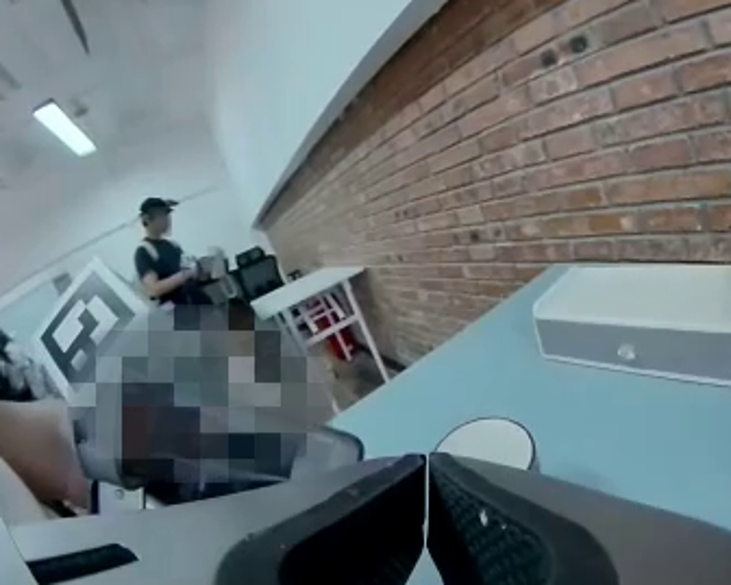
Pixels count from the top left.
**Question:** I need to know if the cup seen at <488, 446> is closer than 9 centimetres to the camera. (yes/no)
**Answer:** no

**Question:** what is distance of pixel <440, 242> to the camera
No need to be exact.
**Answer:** 1.07 metres

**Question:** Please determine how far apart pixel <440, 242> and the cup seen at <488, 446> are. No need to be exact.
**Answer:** 0.92 metres

